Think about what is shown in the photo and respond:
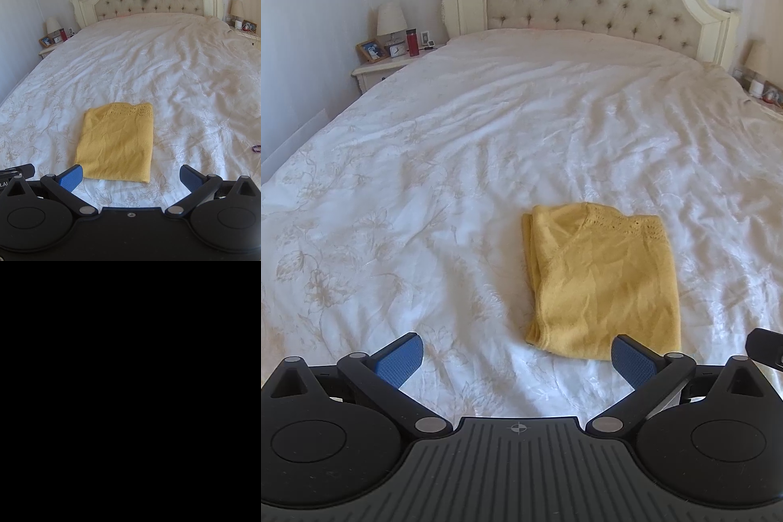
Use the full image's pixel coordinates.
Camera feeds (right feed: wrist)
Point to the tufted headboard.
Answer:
(594, 15)

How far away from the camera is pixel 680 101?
81.8 cm

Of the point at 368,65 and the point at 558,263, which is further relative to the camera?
the point at 368,65

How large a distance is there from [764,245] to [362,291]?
2.199ft

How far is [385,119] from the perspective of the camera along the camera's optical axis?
0.657 metres

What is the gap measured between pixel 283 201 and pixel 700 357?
75.8 cm

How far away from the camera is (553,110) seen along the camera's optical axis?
687mm

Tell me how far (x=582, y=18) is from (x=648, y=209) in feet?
4.998

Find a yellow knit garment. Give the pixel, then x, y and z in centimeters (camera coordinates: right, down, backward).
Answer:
[606, 281], at (10.7, 2.5, -36.6)

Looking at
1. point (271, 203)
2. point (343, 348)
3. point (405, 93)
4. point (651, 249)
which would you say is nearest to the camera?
point (343, 348)

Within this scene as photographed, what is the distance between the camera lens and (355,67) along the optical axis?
136.9 cm

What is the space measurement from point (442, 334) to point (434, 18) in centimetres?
200.1

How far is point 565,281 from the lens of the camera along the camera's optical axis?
1.158ft

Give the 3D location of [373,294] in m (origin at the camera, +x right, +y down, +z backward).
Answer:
(-0.191, 0.042, -0.349)

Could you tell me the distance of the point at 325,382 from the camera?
0.077m

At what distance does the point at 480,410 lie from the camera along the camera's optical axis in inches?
11.24

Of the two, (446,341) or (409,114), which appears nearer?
(446,341)

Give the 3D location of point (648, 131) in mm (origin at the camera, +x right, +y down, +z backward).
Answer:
(306, -312, -629)

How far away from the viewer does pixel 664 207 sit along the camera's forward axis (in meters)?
0.478

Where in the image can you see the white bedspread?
[441, 181]
